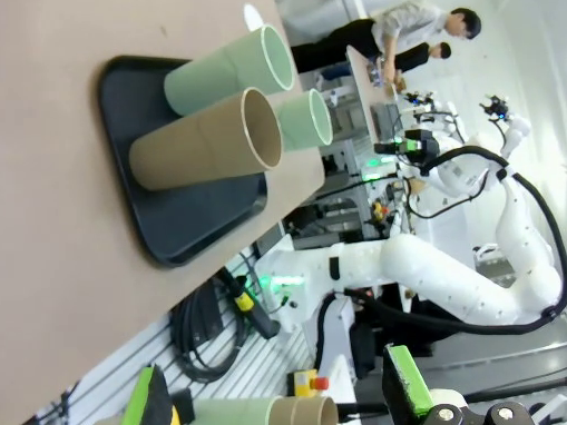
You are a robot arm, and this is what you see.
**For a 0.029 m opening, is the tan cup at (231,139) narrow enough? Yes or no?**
No.

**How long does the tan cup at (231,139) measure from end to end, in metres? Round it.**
0.17

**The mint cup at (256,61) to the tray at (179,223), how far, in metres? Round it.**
0.22

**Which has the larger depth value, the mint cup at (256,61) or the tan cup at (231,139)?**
mint cup

